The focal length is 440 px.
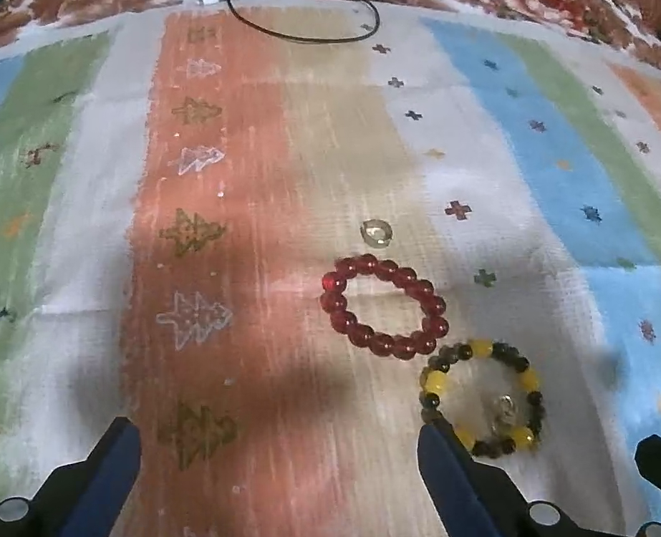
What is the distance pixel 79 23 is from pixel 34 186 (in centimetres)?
32.0

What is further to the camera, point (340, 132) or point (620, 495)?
point (340, 132)

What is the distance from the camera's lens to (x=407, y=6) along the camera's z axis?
20.91 inches

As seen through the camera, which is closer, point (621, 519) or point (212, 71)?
point (621, 519)

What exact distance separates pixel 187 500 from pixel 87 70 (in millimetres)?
423

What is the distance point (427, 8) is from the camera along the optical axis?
538 mm

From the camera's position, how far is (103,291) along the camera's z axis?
0.802 feet

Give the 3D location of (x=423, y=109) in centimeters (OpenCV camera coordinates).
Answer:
(8.9, -14.9, 38.7)

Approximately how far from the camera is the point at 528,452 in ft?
0.739

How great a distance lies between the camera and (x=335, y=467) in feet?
0.686

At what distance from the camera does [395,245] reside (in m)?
0.293

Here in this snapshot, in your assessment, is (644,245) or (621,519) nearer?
(621,519)

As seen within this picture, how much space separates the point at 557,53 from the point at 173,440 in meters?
0.681

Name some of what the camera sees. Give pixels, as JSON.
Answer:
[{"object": "small clear ring", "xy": [375, 230]}]

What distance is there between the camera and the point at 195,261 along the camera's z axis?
0.266 m

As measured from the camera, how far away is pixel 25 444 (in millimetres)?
185

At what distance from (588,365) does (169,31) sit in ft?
1.692

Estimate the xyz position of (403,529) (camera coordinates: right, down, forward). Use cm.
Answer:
(4.1, 13.1, 19.5)
